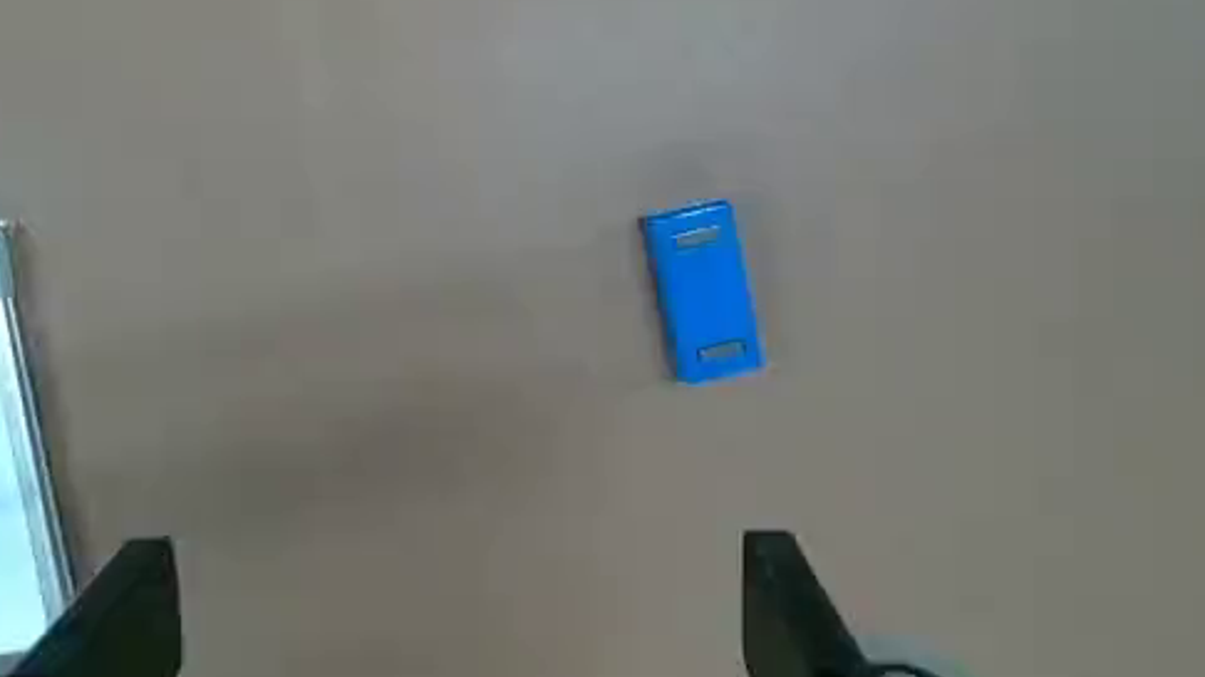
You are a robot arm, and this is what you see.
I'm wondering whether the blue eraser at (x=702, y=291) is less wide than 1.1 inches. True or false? False.
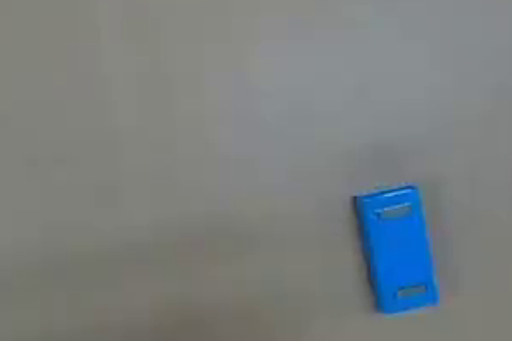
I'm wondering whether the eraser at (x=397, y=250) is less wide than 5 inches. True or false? True.
